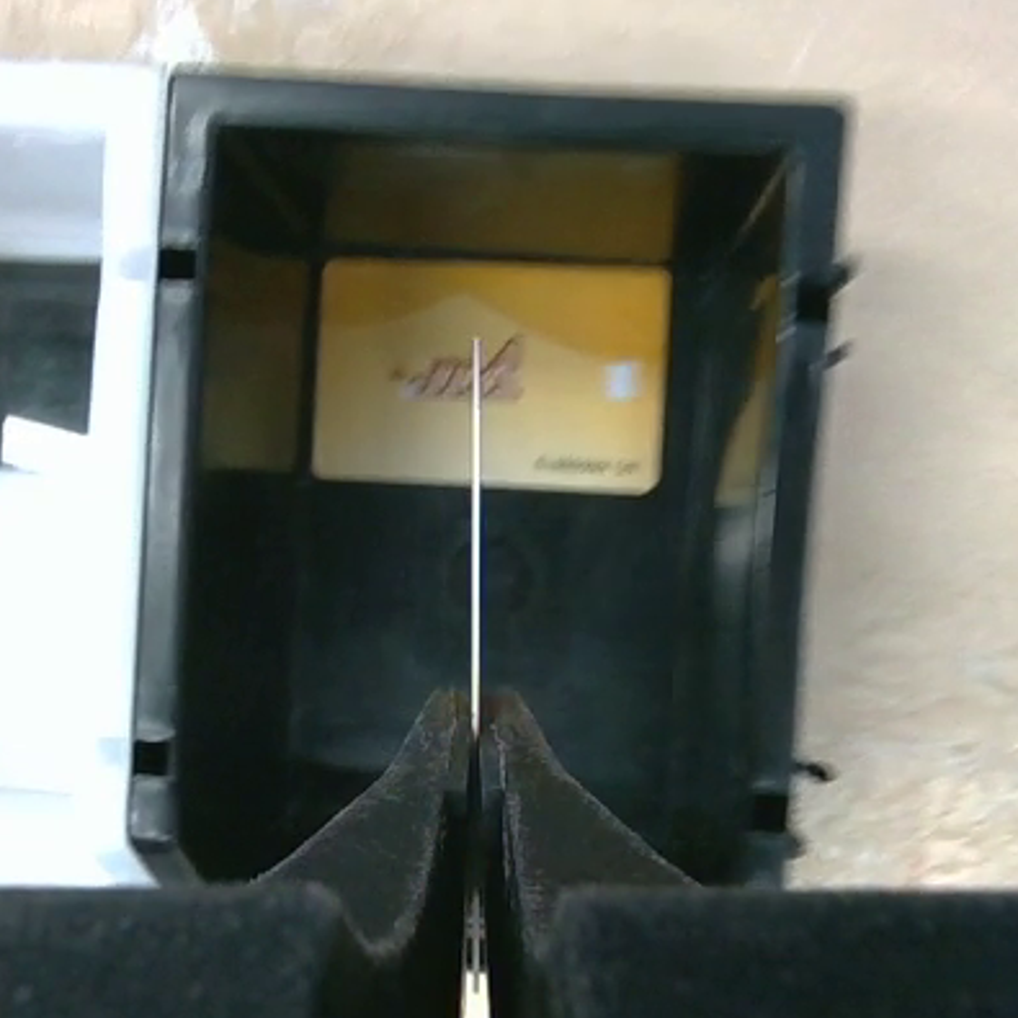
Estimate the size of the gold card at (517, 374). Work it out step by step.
Real span ≈ 8.6 cm
Edge pixels: (317, 364), (664, 382)
Span in pixels = sqrt((664 - 317)^2 + (382 - 364)^2) = 347 px
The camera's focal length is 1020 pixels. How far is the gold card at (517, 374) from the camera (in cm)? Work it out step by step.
Distance from the camera = focal length * real span / span in pixels = 1020 * 8.6 / 347 = 25.3 cm
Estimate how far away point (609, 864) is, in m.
0.083
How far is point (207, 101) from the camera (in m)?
0.178
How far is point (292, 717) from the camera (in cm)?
26.0
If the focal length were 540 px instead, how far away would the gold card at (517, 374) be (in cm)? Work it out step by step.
Distance from the camera = focal length * real span / span in pixels = 540 * 8.6 / 347 = 13.4 cm
